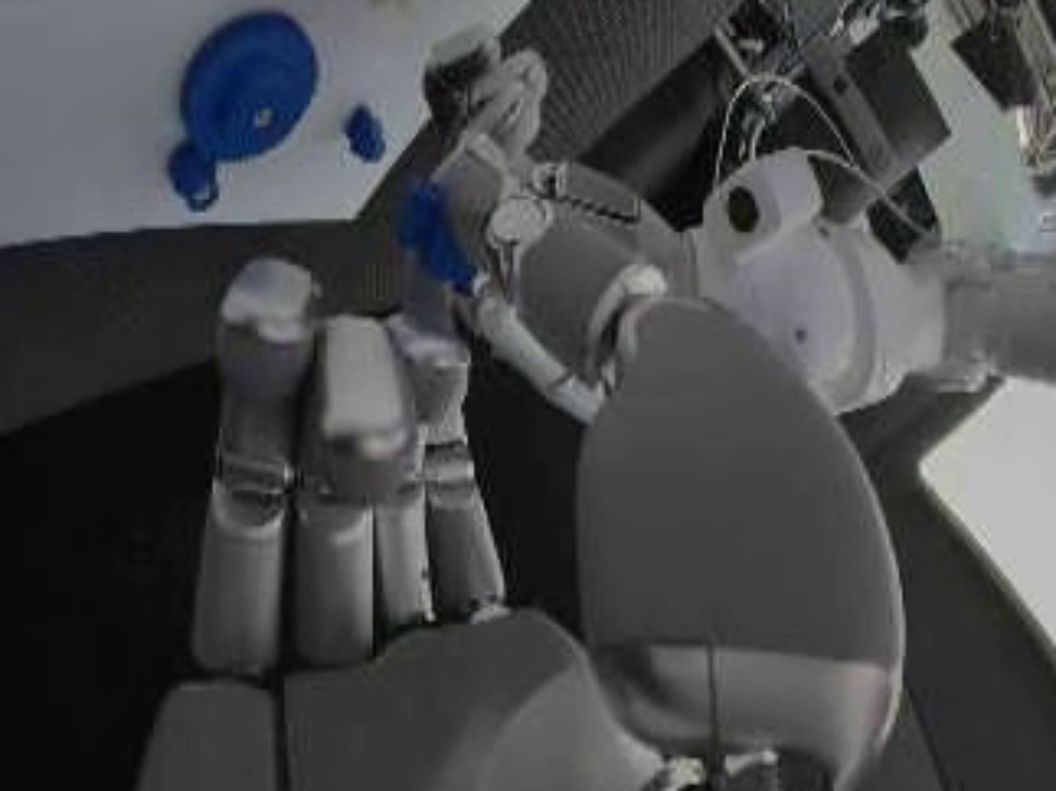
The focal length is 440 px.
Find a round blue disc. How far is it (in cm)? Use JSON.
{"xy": [250, 83], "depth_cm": 13.8}
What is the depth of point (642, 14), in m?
0.35
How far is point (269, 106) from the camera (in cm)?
15.3
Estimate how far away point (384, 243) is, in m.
0.41
